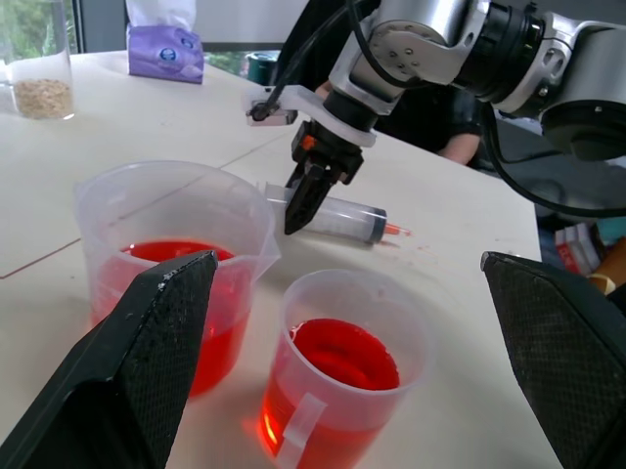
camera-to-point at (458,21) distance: 243 mm
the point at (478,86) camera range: 261 mm
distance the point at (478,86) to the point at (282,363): 223 mm
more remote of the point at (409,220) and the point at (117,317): the point at (409,220)
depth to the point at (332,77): 301 mm
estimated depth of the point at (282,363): 180 mm
